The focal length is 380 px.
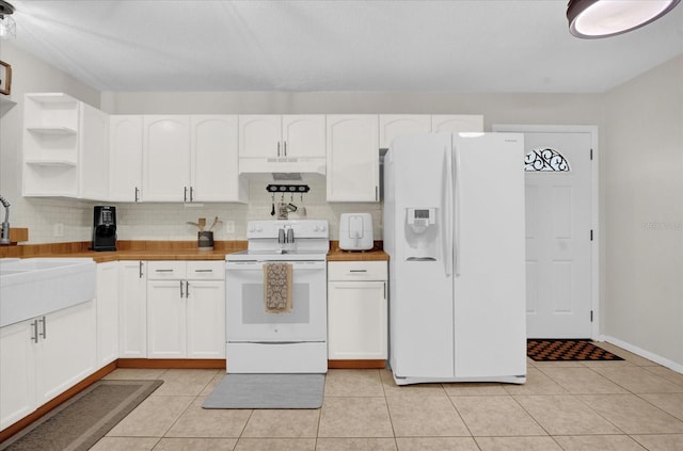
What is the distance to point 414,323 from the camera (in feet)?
8.92

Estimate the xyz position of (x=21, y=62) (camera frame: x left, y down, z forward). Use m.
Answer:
(2.45, -1.25, 2.90)

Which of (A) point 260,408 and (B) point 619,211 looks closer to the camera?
(A) point 260,408

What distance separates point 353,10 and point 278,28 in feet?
1.84

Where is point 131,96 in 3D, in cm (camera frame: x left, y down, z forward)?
(210, -130, 379)

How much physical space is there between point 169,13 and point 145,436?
2.57 metres

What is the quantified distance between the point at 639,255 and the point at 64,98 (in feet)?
16.5

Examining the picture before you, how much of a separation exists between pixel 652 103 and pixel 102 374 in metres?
5.08

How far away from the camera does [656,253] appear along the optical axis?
127 inches

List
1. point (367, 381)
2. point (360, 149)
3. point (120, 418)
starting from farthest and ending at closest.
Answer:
1. point (360, 149)
2. point (367, 381)
3. point (120, 418)

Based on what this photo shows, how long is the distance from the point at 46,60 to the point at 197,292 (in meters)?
2.27

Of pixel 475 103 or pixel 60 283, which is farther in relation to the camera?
pixel 475 103

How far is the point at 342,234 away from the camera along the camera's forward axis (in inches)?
132

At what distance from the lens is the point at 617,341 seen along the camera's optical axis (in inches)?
144

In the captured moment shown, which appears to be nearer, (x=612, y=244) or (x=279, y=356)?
(x=279, y=356)

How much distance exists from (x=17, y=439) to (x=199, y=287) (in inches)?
53.2

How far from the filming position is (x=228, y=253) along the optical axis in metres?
3.20

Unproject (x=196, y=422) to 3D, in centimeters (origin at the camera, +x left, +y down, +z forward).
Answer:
(87, 118, 227)

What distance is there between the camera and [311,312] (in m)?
2.99

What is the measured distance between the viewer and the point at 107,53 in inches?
117

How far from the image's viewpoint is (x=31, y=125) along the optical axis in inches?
116

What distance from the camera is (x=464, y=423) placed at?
7.36 ft

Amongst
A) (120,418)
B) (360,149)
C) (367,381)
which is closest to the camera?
(120,418)
